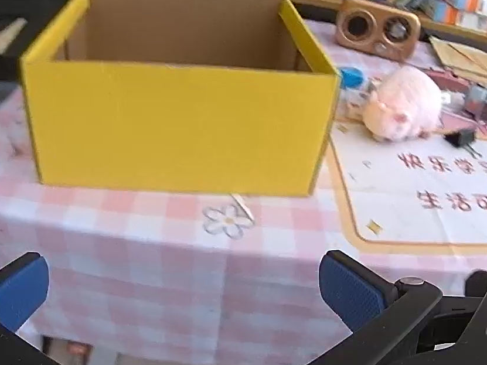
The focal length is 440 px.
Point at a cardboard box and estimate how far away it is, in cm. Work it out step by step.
Pixel: (169, 93)
Edge pixels: (22, 83), (335, 100)
Size in the image = sqrt((335 - 22)**2 + (100 - 83)**2) = 313 px
Actual size ~ 23.5 cm
Distance = focal length * actual size / size in the image = 440 * 23.5 / 313 = 33.0 cm
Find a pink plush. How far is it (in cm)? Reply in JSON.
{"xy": [404, 109], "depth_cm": 41.7}
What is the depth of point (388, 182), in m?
0.396
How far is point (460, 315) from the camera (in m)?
0.080
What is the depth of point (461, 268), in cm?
30.7
